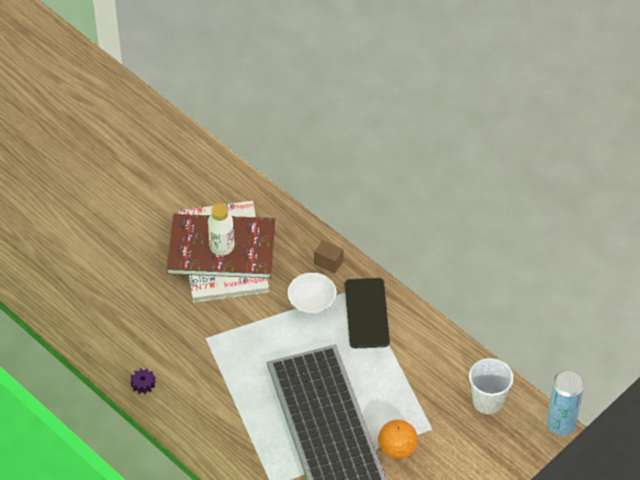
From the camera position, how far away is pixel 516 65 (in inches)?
208.94

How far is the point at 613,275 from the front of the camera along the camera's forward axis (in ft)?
16.06

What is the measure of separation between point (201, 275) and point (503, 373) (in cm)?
59.2

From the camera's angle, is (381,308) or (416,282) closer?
(381,308)

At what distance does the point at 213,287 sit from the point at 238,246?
0.10m

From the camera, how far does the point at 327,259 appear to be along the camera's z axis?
370.3cm

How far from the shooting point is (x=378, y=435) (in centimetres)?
347.0

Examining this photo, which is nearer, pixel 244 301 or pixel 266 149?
pixel 244 301

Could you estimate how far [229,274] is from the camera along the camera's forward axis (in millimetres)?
3697

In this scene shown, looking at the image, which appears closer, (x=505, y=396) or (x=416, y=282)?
(x=505, y=396)

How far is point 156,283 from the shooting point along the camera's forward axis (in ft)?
12.17

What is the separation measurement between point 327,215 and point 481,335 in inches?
20.20

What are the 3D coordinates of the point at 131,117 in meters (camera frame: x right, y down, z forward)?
(-0.370, -0.240, 3.952)

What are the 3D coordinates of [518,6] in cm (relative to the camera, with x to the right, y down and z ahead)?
(53.6, -63.0, 543.6)

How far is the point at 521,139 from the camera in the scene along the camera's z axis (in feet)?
16.91

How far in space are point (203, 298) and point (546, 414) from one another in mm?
659

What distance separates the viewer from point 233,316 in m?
3.67
